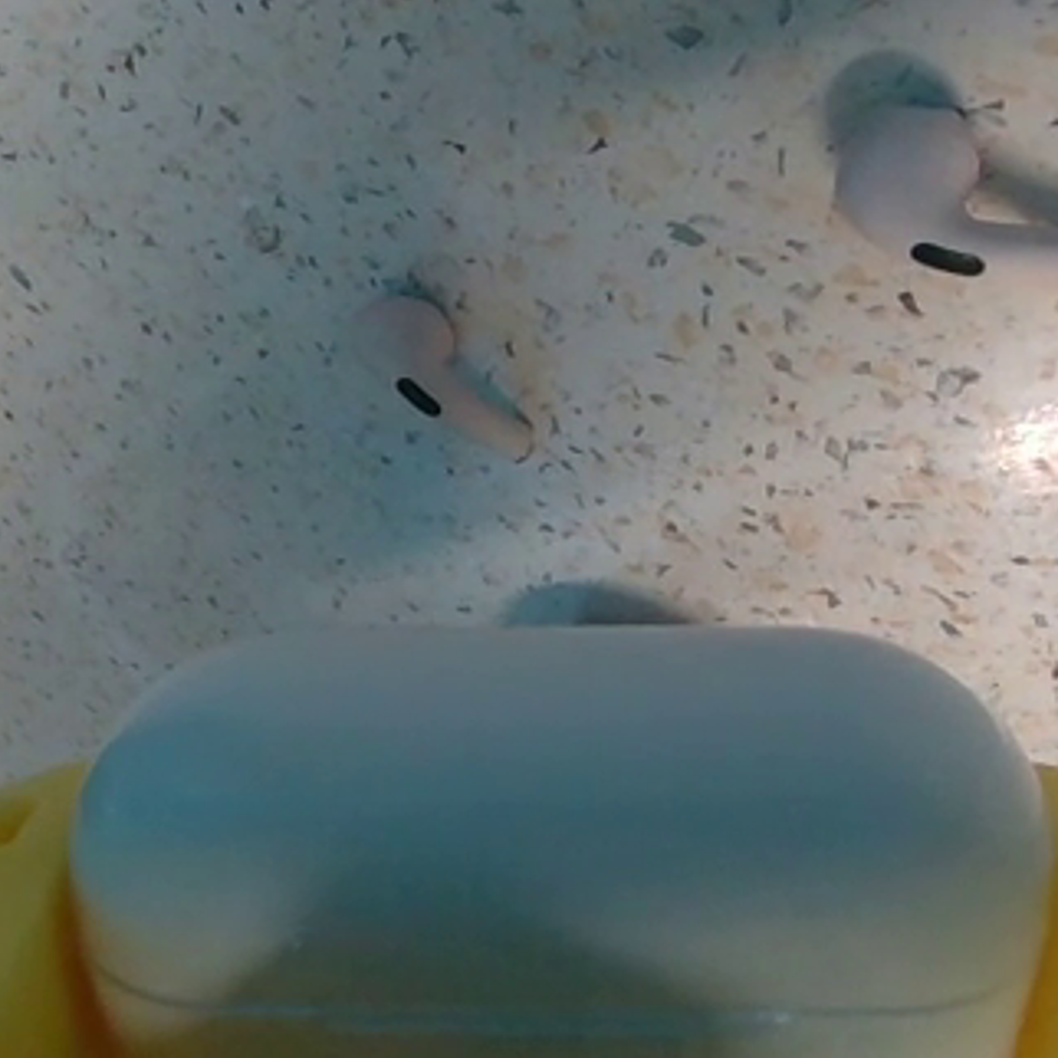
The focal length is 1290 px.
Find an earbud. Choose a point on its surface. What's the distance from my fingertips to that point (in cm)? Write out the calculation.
Where the fingertips would meet: pixel (565, 839), depth ~ 9.3 cm
Earbud: pixel (405, 340), depth ~ 18.8 cm
Forward = object depth - fingertip depth = 18.8 - 9.3 = 9.5 cm
Right of the fingertips ~ -2.2 cm
Down from the fingertips ~ -3.8 cm
Total distance = sqrt(forward**2 + right**2 + down**2) = sqrt(9.5**2 + (-2.2)**2 + (-3.8)**2) = 10.5 cm
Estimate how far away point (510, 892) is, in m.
0.068
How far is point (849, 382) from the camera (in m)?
0.168
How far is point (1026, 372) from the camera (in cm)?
15.5
